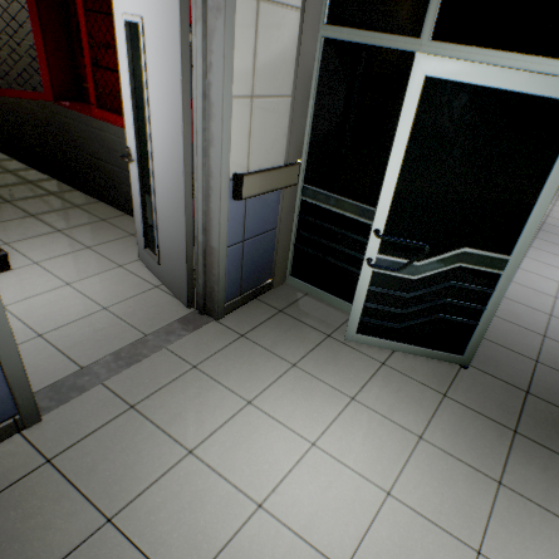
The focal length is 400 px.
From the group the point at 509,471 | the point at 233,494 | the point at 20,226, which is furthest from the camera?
the point at 20,226

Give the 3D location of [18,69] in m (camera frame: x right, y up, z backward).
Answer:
(-3.07, 2.44, -5.28)

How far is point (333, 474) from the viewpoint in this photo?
2.13m

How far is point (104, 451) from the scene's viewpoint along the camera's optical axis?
2138mm

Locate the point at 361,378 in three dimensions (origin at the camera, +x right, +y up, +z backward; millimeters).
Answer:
(604, -738, -2849)

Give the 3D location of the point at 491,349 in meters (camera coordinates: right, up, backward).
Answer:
(1.85, -0.62, -3.34)

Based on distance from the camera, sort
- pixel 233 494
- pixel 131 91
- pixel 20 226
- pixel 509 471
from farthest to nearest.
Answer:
pixel 20 226 → pixel 131 91 → pixel 509 471 → pixel 233 494

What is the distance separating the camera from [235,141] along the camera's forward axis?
2.77m

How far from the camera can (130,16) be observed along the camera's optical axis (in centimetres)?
288

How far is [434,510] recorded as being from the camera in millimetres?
1986

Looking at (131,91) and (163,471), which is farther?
(131,91)

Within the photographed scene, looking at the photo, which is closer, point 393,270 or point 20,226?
point 393,270

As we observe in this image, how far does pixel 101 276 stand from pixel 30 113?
3082 millimetres

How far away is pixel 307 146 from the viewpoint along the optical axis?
3344mm

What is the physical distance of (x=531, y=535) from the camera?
1903mm

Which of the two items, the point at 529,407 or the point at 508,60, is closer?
the point at 508,60

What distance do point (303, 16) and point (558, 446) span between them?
329 centimetres

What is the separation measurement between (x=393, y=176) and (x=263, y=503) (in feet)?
6.74

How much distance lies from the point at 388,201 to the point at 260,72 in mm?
1153

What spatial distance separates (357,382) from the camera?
281 centimetres

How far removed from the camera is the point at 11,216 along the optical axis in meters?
4.54

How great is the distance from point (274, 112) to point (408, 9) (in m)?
1.02

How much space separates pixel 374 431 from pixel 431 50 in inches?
93.9
